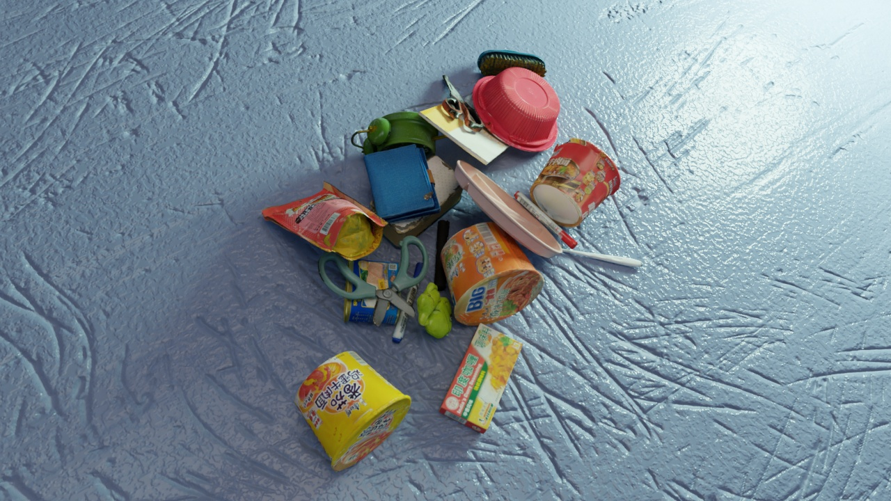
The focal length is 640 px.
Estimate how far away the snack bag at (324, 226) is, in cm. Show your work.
Edges: (274, 206), (366, 255)
Actual span parallel to the image plane ~ 16.6 cm
Span in pixels = sqrt((366 - 274)**2 + (255 - 206)**2) = 104 px
Depth = focal length * actual span / span in pixels = 640 * 16.6 / 104 = 102.2 cm
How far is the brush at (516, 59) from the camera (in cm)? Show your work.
Edges: (477, 63), (545, 63)
Actual span parallel to the image plane ~ 14.0 cm
Span in pixels = 545 - 477 = 68 px
Depth = focal length * actual span / span in pixels = 640 * 14.0 / 68 = 131.8 cm
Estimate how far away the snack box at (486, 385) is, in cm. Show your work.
Edges: (503, 333), (461, 422)
Actual span parallel to the image plane ~ 15.3 cm
Span in pixels = sqrt((503 - 461)**2 + (422 - 333)**2) = 98 px
Depth = focal length * actual span / span in pixels = 640 * 15.3 / 98 = 99.9 cm
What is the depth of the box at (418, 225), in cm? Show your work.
Edges: (448, 164), (397, 247)
Actual span parallel to the image plane ~ 16.8 cm
Span in pixels = sqrt((448 - 397)**2 + (247 - 164)**2) = 97 px
Depth = focal length * actual span / span in pixels = 640 * 16.8 / 97 = 110.8 cm
